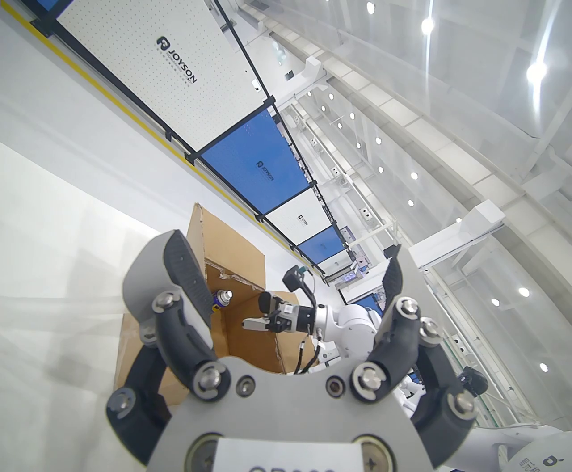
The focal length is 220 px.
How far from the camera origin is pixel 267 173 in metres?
3.04

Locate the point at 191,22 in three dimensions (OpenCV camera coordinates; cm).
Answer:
(-79.9, -171.1, 158.0)

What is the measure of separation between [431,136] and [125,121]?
20.561ft

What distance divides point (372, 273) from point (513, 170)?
3.99 meters

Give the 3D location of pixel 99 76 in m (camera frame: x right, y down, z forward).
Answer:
(-1.614, -1.347, 1.648)

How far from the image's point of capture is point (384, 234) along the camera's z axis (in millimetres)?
7240

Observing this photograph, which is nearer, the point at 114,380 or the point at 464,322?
the point at 114,380

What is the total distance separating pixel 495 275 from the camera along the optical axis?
207.34 inches

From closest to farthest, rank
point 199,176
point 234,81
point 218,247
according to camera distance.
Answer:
1. point 218,247
2. point 234,81
3. point 199,176

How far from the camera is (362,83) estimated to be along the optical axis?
625.6 centimetres

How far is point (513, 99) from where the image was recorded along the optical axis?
3.39 m

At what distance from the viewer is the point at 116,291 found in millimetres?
414

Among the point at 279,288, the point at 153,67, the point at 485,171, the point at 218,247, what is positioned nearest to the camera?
the point at 218,247

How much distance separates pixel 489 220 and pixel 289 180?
13.704 ft

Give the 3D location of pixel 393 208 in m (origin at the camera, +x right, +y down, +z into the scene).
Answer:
(3.501, -0.963, 7.215)

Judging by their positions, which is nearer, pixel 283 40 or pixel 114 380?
pixel 114 380

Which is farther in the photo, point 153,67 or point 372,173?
point 372,173

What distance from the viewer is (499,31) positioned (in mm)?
2901

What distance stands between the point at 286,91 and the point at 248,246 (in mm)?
7647

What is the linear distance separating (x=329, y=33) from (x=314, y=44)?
3.098 ft

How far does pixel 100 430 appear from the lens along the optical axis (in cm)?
27.9

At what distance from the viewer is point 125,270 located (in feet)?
1.49

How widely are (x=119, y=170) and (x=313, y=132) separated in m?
7.21
